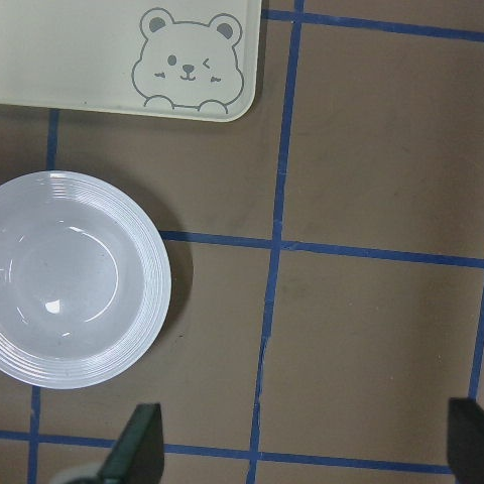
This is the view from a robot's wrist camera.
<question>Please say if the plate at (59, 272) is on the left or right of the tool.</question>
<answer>left</answer>
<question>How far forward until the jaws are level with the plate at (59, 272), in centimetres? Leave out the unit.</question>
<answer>34.1</answer>
